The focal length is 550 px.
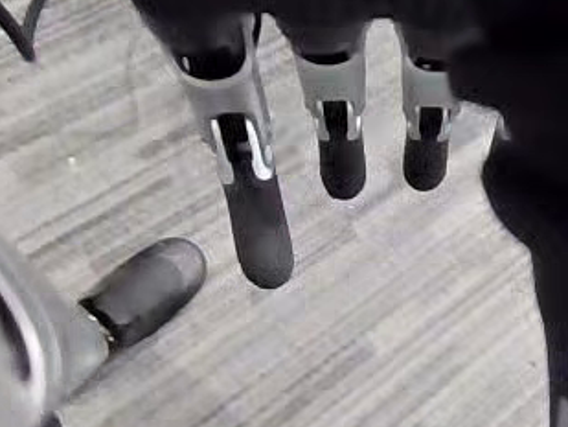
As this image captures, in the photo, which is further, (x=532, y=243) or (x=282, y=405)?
(x=282, y=405)

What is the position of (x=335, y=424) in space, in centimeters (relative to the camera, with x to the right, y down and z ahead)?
(5.6, 23.5, 60.7)

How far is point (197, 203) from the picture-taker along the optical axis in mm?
645

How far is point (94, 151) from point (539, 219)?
2.075 ft

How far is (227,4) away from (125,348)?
1.775ft

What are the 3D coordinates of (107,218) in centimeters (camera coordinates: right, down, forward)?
(-17.7, 0.8, 63.5)

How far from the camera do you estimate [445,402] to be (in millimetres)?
622

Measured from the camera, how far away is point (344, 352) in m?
0.620

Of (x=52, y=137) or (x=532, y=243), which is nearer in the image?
(x=532, y=243)

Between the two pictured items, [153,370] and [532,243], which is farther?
[153,370]

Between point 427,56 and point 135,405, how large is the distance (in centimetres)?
54.6

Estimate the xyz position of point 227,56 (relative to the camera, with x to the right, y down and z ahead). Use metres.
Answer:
(-0.011, -0.032, 0.122)

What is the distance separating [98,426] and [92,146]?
285mm

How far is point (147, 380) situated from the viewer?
1.978ft

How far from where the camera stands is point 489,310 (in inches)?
25.46

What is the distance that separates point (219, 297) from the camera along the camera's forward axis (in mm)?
625

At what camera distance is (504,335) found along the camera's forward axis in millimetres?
643

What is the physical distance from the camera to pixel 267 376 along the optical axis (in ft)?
2.004

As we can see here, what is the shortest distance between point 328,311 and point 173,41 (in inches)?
21.00

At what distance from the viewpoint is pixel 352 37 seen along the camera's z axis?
140 mm

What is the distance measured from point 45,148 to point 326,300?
1.074ft
